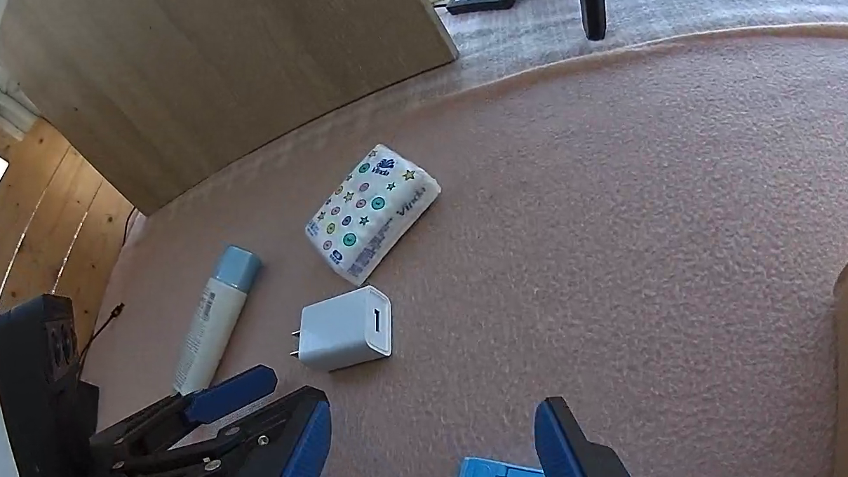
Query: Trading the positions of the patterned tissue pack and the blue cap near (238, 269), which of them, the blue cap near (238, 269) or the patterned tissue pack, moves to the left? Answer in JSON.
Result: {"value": "the patterned tissue pack"}
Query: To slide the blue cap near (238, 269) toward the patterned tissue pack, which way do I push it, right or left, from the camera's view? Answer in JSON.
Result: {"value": "right"}
